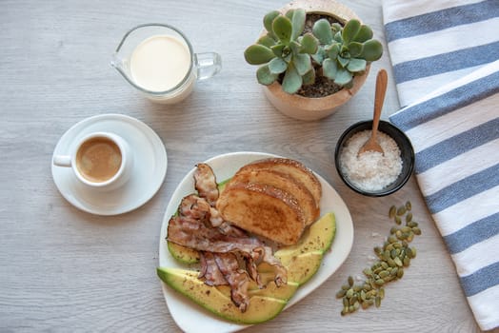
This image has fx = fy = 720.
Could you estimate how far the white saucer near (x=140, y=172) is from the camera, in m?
0.79 meters

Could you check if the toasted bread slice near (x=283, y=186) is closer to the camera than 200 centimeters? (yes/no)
Yes

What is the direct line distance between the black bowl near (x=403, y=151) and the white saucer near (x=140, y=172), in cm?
28 centimeters

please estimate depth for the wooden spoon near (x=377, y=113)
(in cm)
74 centimeters

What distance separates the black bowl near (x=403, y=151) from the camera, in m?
0.77 meters

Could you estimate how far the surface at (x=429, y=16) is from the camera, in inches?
32 inches

